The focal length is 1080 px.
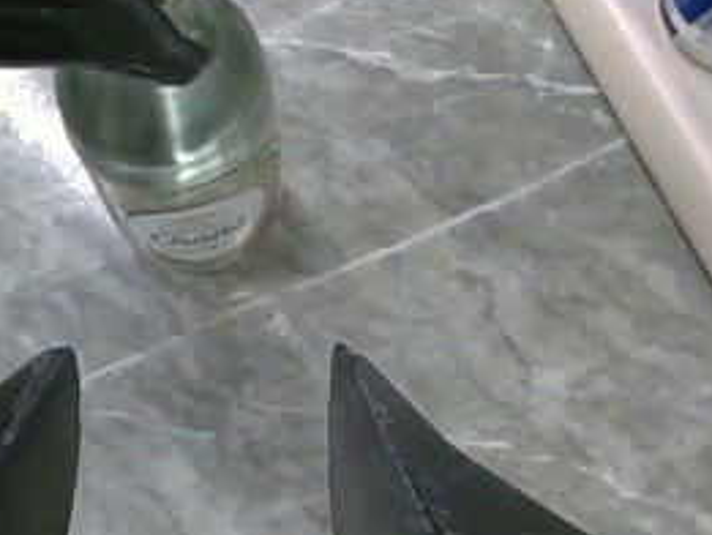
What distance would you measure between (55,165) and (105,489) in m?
0.130

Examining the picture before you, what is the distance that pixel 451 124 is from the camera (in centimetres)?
42.9

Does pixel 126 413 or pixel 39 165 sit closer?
pixel 126 413

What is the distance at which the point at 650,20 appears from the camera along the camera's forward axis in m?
0.414

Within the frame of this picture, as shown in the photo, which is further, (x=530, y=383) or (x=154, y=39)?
(x=530, y=383)

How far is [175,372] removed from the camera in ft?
1.303

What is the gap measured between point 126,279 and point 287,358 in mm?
69

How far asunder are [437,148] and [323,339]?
0.089 metres

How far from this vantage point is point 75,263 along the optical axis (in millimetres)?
408

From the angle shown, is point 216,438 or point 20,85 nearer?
point 216,438

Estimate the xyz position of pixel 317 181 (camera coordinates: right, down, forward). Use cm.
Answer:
(-1.6, -3.4, 42.0)

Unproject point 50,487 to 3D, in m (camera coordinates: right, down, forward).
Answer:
(-0.037, 0.027, 0.127)

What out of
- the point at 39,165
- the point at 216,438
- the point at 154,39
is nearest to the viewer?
the point at 154,39

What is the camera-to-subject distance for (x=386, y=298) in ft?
1.338

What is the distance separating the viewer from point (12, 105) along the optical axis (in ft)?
1.401

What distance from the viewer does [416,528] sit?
8.8cm

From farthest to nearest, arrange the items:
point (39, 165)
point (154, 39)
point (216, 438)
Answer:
1. point (39, 165)
2. point (216, 438)
3. point (154, 39)

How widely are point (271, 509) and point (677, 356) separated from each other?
15.7cm

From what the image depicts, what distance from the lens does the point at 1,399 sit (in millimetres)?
118

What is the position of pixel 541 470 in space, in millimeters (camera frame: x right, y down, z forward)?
(65, 72, 391)

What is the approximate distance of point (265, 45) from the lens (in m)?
0.437

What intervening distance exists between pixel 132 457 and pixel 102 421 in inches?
0.69

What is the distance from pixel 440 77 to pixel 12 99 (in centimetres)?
17.5
